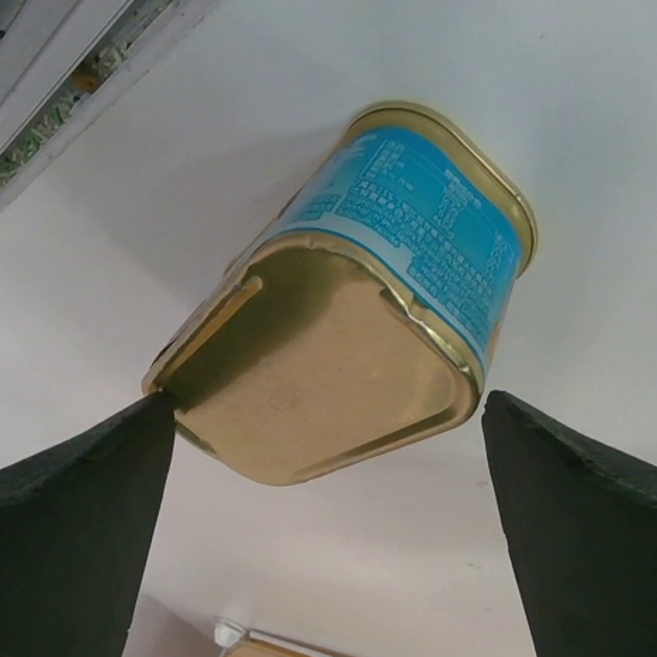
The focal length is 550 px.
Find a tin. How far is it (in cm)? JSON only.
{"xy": [339, 348], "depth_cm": 10.9}
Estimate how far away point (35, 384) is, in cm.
31.4
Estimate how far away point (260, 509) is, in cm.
30.9
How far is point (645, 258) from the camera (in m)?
0.123
